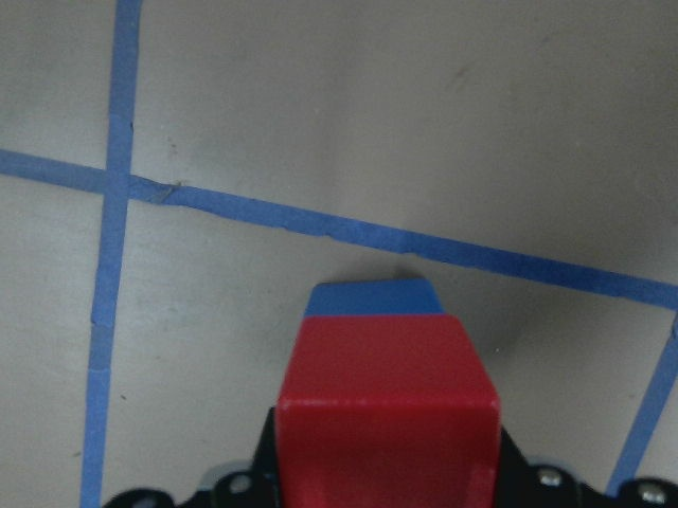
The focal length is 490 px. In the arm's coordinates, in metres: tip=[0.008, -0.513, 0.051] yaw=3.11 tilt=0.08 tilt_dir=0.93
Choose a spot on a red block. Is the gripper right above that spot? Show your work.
Red block: pixel (387, 412)
Going straight down, the gripper lands at: (374, 366)
Offset right in the image: about 0.001 m
Offset up in the image: about 0.028 m (measured parallel to the ground, though from here the point appears below the landing spot)
Image right, in the arm's axes = (cos(yaw), sin(yaw)) = (cos(3.11), sin(3.11)) = (-1.000, 0.032)
Image up, in the arm's axes = (-sin(yaw), cos(yaw)) = (-0.032, -1.000)
Move = offset right * image right + offset up * image up = 0.001 * (-1.000, 0.032) + 0.028 * (-0.032, -1.000) = (-0.002, -0.028) m
New position = tip + move = (0.008, -0.513) + (-0.002, -0.028) = (0.006, -0.541) m
Length of the move = sqrt((-0.002)^2 + (-0.028)^2) = 0.028 m
Lined up (within 0.02 m)? 0.028 >= 0.02, so no
